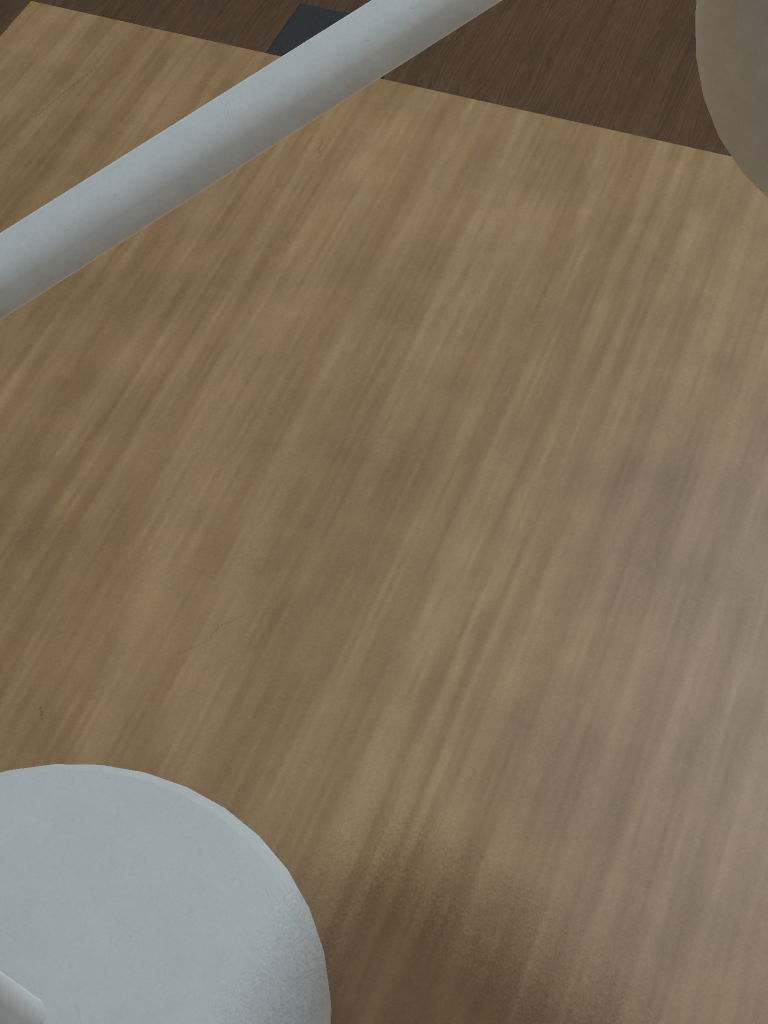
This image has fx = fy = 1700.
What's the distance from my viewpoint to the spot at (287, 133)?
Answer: ~29.1 cm
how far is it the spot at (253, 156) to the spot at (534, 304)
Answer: ~37.9 cm
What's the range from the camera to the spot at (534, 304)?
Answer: ~66.0 cm
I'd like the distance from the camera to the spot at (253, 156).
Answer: ~29.1 cm
